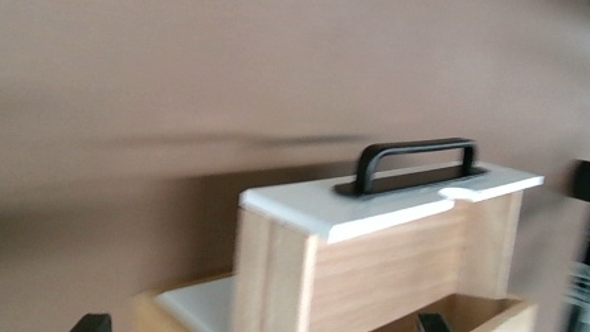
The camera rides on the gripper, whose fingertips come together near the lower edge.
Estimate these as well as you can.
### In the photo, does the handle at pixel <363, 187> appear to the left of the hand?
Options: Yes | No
No

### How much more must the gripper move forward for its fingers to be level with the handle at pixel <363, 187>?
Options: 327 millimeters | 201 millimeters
201 millimeters

